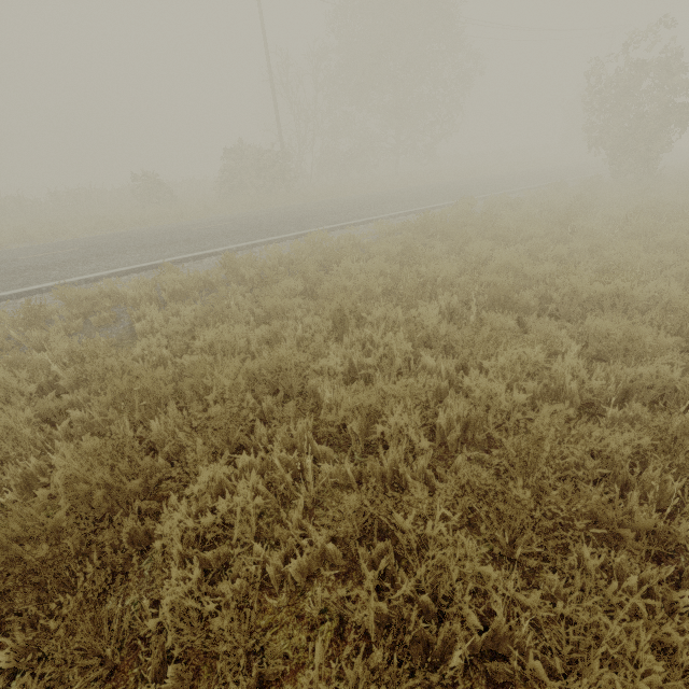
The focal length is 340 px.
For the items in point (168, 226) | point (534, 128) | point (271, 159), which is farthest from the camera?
point (534, 128)

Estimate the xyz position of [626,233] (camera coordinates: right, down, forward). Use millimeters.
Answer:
(6544, -2590, 8008)

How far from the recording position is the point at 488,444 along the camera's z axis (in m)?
3.23

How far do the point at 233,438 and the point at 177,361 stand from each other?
152 cm

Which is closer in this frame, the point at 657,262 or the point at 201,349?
the point at 201,349

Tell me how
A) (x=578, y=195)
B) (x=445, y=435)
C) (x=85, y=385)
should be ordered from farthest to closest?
1. (x=578, y=195)
2. (x=85, y=385)
3. (x=445, y=435)

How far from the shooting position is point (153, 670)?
180 cm

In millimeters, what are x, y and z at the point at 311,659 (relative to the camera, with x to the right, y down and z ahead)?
(-185, 1770, 1937)

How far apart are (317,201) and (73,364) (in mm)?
15648

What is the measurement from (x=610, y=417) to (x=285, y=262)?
6.87m

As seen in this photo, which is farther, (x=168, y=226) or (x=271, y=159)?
(x=271, y=159)

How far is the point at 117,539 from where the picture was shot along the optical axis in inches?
96.3

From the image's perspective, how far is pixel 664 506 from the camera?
8.41 feet

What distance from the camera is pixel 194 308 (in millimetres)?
5941

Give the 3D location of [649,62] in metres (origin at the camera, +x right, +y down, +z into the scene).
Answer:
(13.46, -12.41, 15.19)

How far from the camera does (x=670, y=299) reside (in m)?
4.81

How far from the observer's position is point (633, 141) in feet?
50.6

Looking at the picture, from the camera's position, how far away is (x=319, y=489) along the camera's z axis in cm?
291

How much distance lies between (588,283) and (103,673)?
6274 millimetres

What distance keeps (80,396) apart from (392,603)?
4.02 metres

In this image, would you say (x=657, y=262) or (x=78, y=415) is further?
(x=657, y=262)

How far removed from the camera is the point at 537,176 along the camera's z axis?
2170 cm
